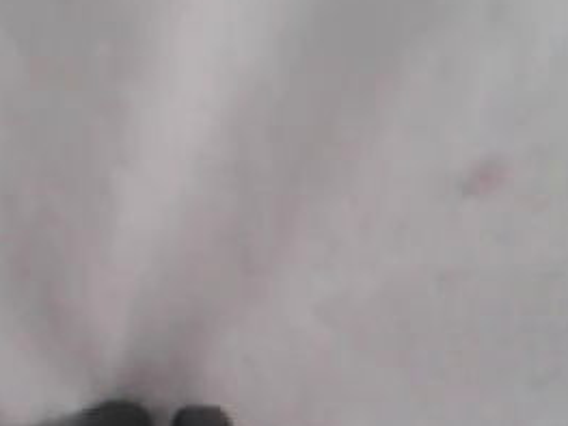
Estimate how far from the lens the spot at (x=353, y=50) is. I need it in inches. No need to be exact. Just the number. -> 5
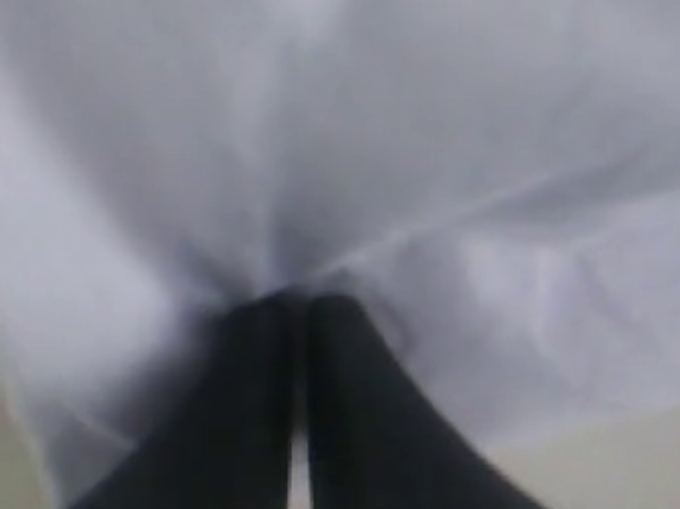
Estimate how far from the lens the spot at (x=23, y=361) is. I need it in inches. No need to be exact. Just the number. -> 4
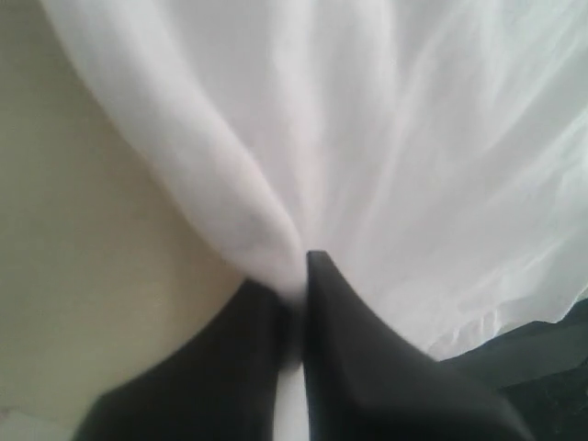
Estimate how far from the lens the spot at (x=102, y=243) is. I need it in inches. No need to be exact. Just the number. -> 4
